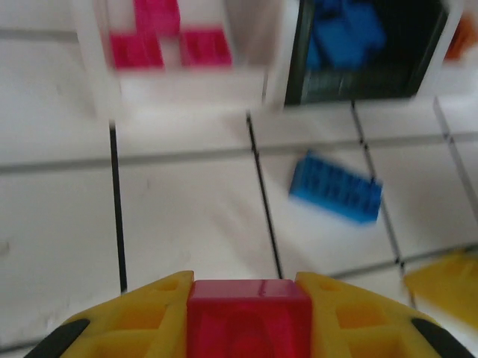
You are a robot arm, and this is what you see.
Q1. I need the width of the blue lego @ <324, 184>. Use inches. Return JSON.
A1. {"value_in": 1.2}

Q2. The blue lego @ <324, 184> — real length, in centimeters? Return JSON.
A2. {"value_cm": 6.6}

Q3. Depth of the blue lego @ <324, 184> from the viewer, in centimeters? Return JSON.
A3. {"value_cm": 20.8}

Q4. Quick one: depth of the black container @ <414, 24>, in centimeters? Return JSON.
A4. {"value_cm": 22.6}

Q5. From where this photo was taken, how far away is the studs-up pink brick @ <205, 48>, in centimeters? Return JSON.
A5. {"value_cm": 21.1}

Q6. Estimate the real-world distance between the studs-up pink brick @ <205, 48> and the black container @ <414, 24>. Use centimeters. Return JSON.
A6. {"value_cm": 16.2}

